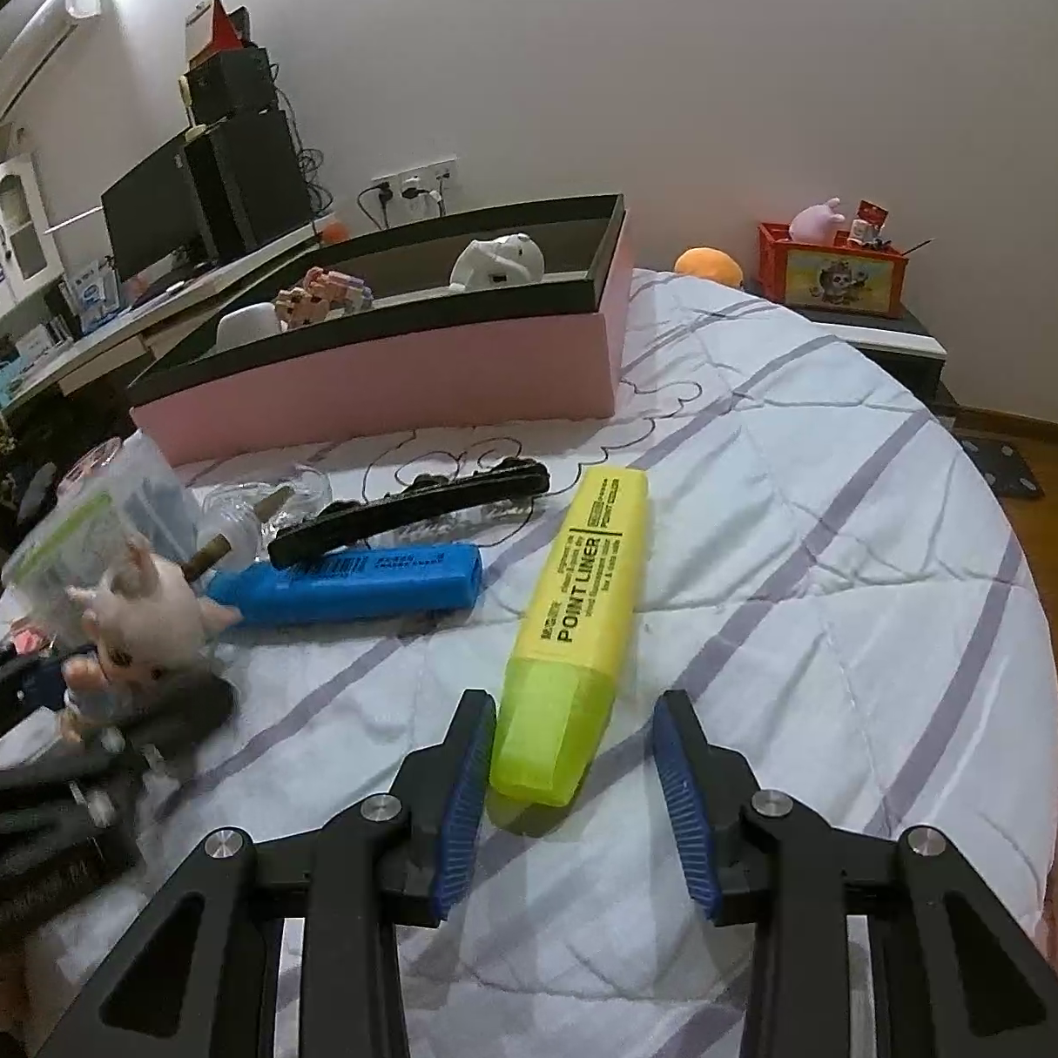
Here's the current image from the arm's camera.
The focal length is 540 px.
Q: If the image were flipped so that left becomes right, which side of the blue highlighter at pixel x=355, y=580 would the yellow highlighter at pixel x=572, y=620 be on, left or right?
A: left
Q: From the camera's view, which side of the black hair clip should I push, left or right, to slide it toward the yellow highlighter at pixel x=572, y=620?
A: left
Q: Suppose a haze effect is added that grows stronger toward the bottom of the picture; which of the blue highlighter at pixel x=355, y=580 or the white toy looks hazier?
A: the blue highlighter
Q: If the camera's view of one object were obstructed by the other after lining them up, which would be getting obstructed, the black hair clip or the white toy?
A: the white toy
